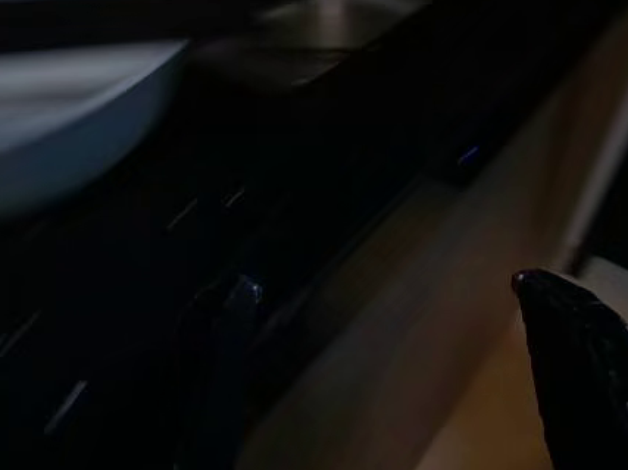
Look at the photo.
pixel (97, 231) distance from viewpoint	18.0 centimeters
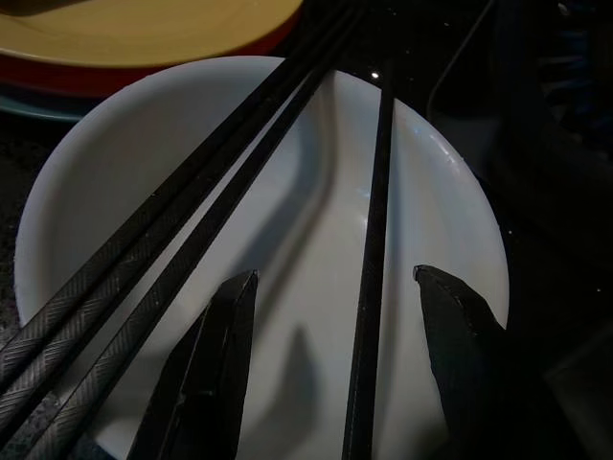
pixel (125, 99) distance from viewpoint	12.8 centimeters
